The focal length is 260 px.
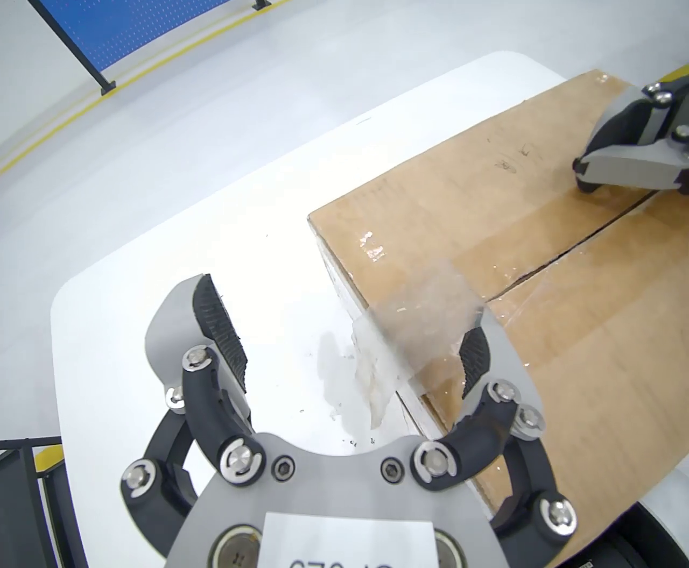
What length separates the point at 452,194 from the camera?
18.2 centimetres

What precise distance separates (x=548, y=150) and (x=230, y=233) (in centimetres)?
39.1

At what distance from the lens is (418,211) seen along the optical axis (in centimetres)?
18.0

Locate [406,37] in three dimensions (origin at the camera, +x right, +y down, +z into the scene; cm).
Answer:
(45.9, -161.5, 155.2)

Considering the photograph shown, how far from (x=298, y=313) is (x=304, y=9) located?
8.799 feet

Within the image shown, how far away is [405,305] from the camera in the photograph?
0.477 feet

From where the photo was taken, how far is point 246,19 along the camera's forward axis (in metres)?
1.954

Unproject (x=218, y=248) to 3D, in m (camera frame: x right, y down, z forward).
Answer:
(-0.179, -0.063, 0.394)

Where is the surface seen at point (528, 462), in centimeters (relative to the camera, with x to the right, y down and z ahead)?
(5.6, 5.0, 6.9)

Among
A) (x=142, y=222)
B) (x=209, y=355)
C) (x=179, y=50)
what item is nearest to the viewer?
(x=209, y=355)

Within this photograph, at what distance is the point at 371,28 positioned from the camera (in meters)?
1.641

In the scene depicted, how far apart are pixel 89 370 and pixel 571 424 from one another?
530 mm

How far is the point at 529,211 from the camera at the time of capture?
17.0 cm

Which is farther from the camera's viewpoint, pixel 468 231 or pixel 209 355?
pixel 468 231

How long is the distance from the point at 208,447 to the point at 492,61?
2.357ft

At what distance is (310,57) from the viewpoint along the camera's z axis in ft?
5.318

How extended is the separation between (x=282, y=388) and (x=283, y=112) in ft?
5.390

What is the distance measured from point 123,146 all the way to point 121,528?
211.5 centimetres

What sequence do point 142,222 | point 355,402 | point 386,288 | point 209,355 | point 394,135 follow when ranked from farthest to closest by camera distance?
point 142,222, point 394,135, point 355,402, point 386,288, point 209,355

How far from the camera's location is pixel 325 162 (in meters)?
0.426

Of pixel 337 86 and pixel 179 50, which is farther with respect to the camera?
pixel 179 50

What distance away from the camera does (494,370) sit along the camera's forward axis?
84 mm

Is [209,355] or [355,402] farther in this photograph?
[355,402]
